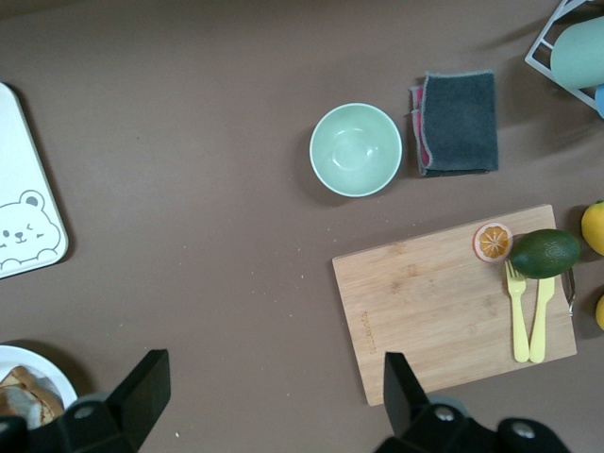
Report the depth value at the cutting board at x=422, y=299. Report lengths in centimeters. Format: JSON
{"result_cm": 53.6}

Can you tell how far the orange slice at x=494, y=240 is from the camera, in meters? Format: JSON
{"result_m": 0.523}

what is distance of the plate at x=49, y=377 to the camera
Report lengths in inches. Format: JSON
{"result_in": 21.0}

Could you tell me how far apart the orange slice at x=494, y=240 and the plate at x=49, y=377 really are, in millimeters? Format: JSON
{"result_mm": 680}

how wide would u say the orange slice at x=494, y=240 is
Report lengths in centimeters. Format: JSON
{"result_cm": 5.5}

